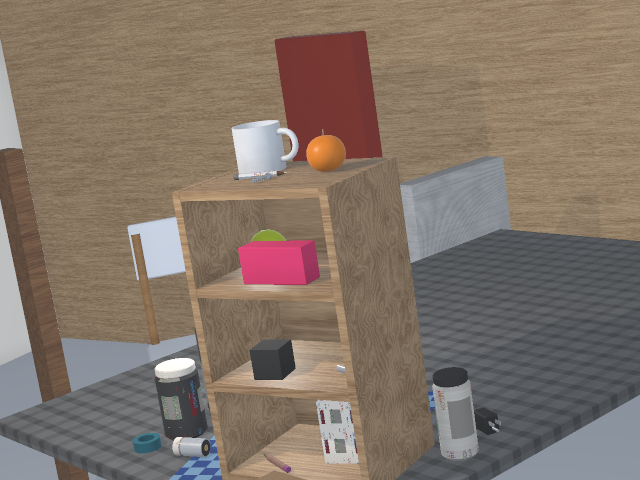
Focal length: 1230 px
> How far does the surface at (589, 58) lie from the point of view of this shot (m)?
About 4.08 m.
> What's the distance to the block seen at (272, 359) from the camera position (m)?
About 2.01 m.
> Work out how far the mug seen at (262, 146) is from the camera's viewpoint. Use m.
About 2.02 m.
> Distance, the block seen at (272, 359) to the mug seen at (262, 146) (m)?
About 0.35 m.
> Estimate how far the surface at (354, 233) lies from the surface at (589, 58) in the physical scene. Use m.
About 2.42 m.
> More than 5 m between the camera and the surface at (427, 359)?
No.
